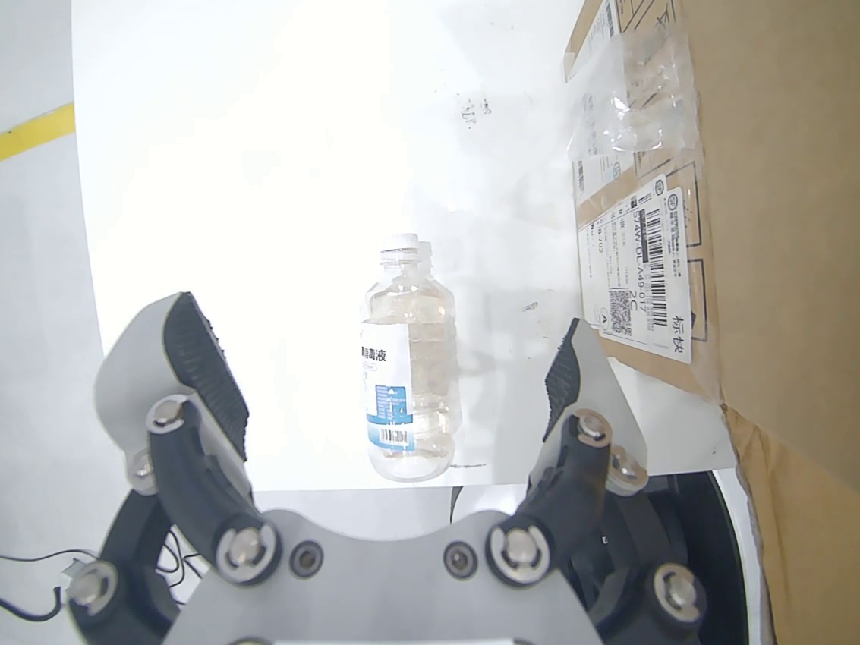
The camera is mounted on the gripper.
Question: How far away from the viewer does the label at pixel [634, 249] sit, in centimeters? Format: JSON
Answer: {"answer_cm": 19.0}

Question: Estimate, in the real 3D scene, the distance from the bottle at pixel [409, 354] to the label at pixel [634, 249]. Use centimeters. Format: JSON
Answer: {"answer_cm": 14.8}

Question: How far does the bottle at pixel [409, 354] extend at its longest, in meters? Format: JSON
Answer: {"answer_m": 0.178}

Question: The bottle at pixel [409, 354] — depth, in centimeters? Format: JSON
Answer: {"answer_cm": 25.4}

